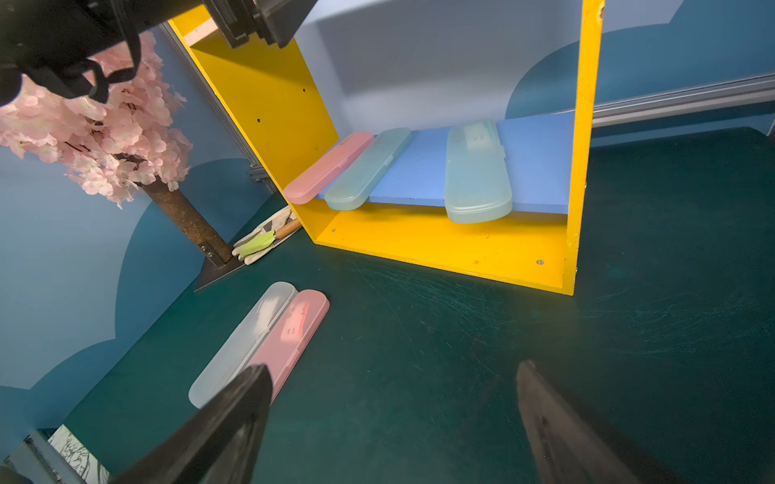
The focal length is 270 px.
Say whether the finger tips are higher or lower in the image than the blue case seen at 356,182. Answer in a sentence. The finger tips are lower in the image.
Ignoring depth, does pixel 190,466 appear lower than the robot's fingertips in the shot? Yes.
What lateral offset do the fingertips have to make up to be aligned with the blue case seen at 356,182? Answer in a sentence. To line the gripper up with the blue case seen at 356,182, it needs to move 5.9 centimetres left.
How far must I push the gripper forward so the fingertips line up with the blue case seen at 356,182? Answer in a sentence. The axial distance from the jaws to the blue case seen at 356,182 is 36.1 centimetres.
